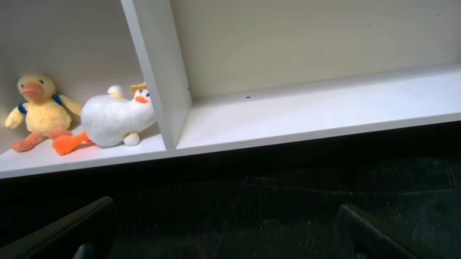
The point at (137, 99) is 2.5 inches above the shelf.
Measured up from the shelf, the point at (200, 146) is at 0.0 inches.
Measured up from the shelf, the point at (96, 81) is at 2.8 inches.
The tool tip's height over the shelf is 3.5 inches.
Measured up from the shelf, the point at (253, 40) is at 3.8 inches.
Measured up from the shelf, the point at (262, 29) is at 4.5 inches.
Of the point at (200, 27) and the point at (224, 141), the point at (200, 27) is higher.
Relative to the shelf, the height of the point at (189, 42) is 4.4 inches.
